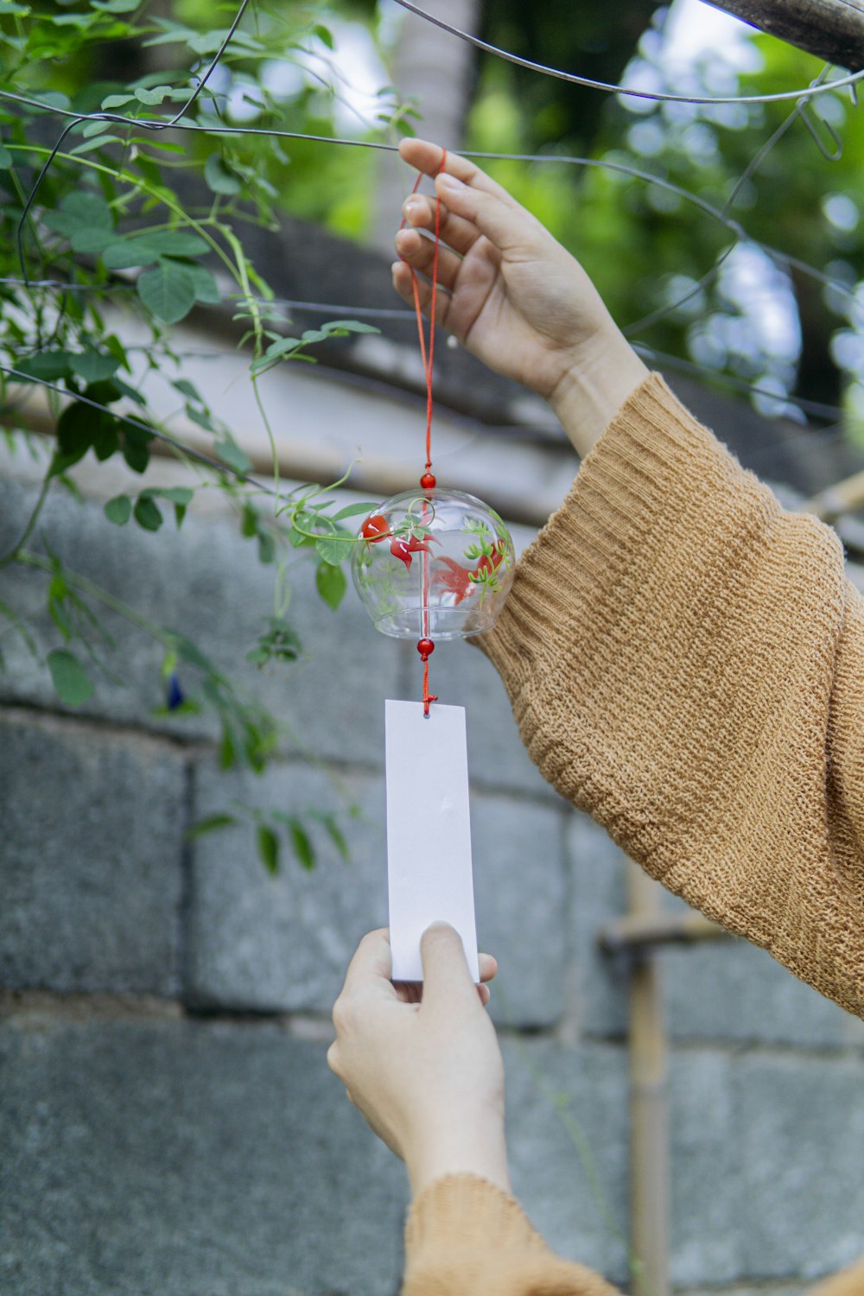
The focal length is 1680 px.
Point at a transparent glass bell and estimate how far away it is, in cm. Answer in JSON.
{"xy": [433, 565], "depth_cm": 82.8}
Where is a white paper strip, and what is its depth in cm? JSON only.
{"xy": [427, 832], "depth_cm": 79.8}
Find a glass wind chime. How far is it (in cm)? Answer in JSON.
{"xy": [430, 600], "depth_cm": 83.3}
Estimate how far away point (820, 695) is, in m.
0.873
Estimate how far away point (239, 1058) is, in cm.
121.1
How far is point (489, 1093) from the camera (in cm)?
73.3
